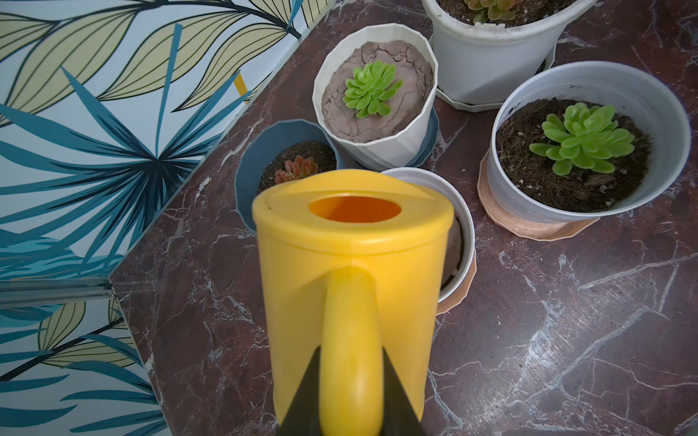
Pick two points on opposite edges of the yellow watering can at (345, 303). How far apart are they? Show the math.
Actual size: about 7.6 cm
Edge pixels: (265, 313), (438, 293)
Apparent size = sqrt((438 - 265)^2 + (313 - 293)^2) = 174 px
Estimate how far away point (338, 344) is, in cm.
6.1
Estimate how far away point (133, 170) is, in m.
0.447
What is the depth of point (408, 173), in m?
0.248
